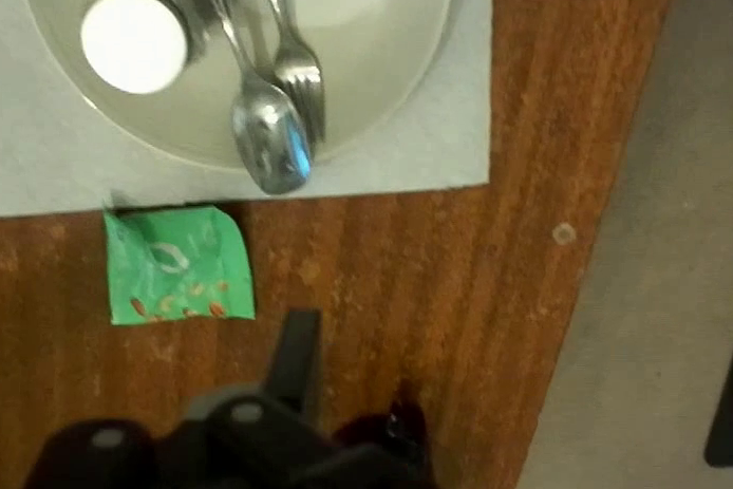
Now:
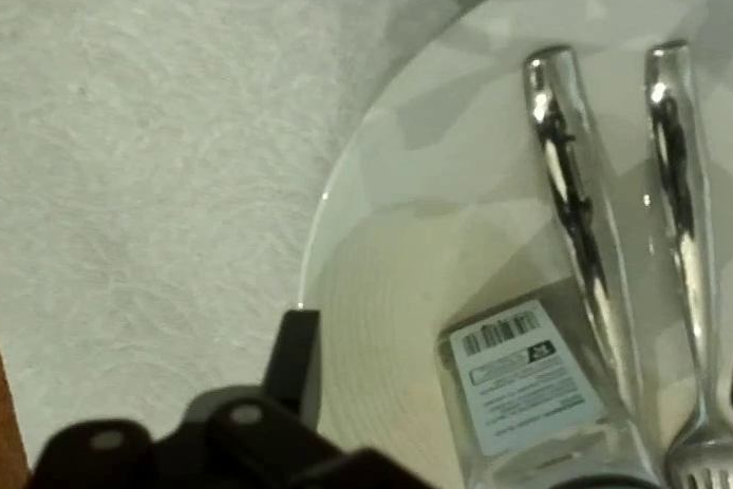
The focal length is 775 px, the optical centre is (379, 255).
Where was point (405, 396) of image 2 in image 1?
hidden
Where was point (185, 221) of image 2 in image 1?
out of view
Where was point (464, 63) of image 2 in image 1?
out of view
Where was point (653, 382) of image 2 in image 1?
[257, 15]
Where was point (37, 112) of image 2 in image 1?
out of view
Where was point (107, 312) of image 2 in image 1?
out of view
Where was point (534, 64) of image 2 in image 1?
out of view
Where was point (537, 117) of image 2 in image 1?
out of view
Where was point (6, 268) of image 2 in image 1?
out of view
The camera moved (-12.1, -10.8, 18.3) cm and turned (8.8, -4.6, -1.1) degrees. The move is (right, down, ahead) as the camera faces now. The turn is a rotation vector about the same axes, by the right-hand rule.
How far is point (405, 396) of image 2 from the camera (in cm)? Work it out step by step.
Match in image 1: hidden, so can't triangulate
Depth ≈ 25.4 cm
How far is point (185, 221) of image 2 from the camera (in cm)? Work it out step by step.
Match in image 1: out of view, so can't triangulate
Depth ≈ 24.7 cm
